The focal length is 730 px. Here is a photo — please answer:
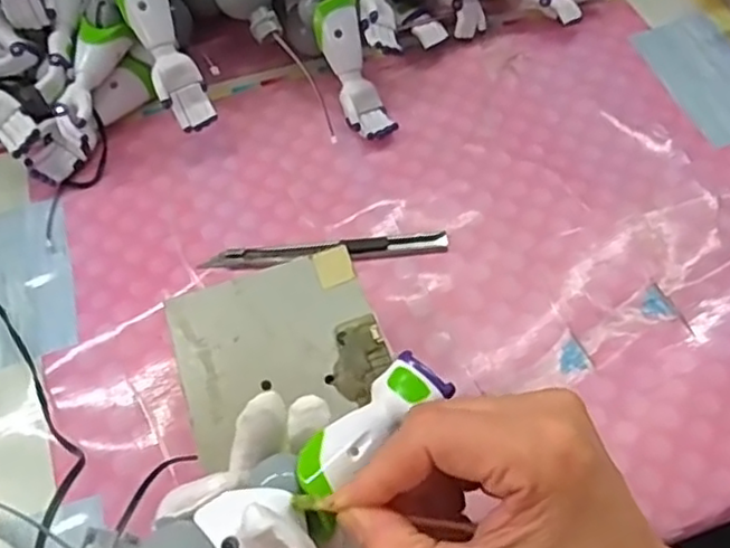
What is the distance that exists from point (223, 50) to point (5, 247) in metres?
0.192

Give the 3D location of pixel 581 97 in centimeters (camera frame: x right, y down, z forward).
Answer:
(14.0, -11.4, 47.4)

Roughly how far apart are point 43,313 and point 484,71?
0.317 meters

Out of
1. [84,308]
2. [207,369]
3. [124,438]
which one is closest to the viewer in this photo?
[207,369]

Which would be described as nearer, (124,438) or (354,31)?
(124,438)

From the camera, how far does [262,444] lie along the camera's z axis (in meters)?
0.269

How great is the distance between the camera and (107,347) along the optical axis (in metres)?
0.392

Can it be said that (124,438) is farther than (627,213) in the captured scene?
No

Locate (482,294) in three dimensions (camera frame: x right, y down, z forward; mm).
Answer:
(65, 11, 404)

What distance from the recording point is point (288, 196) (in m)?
0.443

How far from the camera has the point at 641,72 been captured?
485 millimetres

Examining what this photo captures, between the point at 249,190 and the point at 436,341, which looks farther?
the point at 249,190

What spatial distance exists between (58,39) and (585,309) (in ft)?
1.143

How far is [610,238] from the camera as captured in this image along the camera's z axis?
41.7cm

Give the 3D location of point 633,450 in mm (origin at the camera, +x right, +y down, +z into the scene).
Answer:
(129, 85, 353)

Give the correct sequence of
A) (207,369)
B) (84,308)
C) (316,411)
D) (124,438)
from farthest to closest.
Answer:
(84,308) > (124,438) > (207,369) > (316,411)

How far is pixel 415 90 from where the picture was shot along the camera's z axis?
0.488 metres

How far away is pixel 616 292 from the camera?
40.0 cm

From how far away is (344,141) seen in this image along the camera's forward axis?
463mm

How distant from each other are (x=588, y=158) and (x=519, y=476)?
284 mm

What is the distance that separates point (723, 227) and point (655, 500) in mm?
166

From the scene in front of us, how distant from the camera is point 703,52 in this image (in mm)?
490

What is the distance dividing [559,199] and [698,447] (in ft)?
0.514
